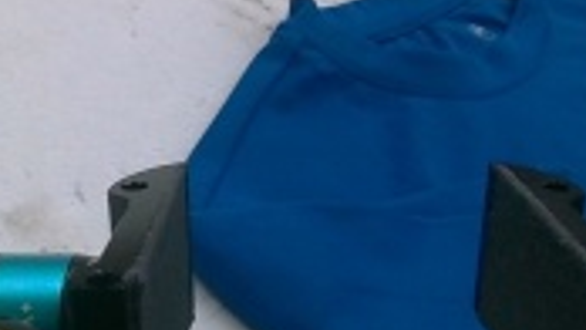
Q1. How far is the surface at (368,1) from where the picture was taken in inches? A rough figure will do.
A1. 11in

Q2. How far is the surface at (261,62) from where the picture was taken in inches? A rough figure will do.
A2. 9in

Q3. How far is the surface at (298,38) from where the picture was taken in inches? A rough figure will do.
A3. 9in

